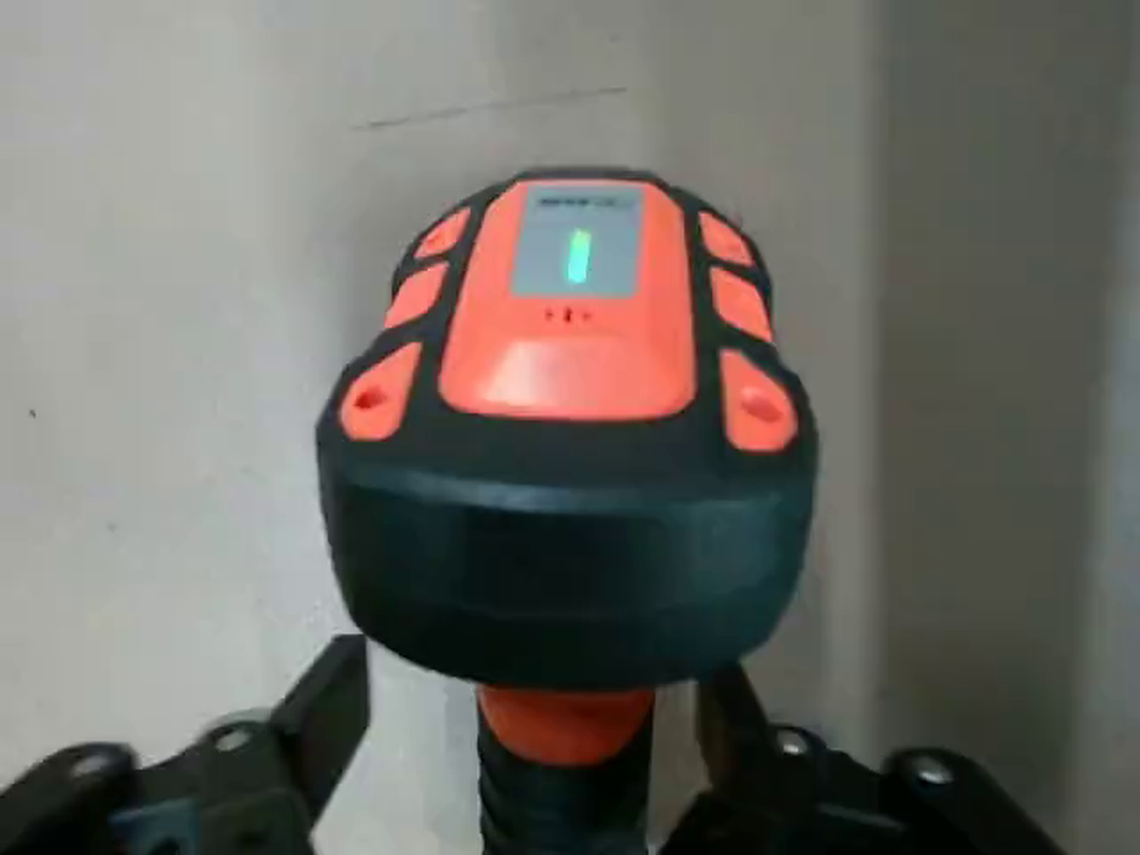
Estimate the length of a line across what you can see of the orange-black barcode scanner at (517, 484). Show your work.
Physical size ≈ 6.7 cm
Edge pixels: (336, 390), (778, 621)
Apparent size = sqrt((778 - 336)^2 + (621 - 390)^2) = 499 px
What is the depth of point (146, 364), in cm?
17.1
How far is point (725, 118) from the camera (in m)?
0.149
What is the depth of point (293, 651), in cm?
19.0
